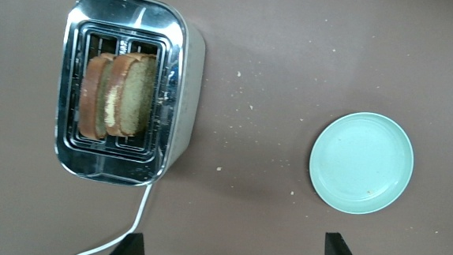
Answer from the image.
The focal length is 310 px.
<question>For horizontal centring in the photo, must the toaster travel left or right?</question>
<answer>right</answer>
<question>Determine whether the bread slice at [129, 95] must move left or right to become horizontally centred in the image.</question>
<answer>right</answer>
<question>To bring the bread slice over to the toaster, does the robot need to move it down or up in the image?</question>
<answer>up</answer>
